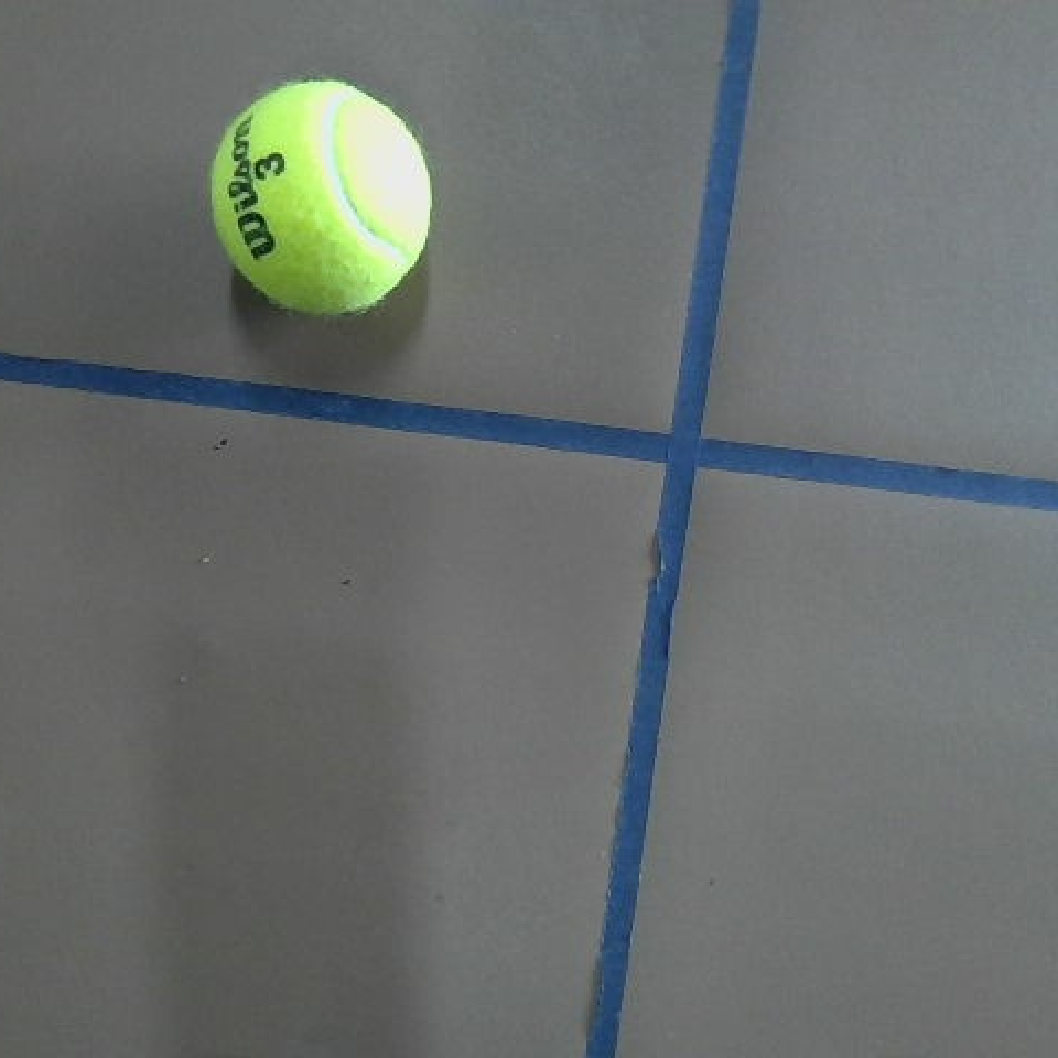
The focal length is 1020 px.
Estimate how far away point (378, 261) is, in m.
0.300
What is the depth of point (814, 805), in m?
0.352
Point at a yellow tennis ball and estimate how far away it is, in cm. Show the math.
Position in the image: (322, 199)
Endpoints: (240, 116), (401, 276)
Apparent size = √((401 - 240)² + (276 - 116)²) = 227 px
True size ≈ 6.4 cm
Depth = focal length · true size / apparent size = 1020 · 6.4 / 227 = 28.8 cm
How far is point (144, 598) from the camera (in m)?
0.360
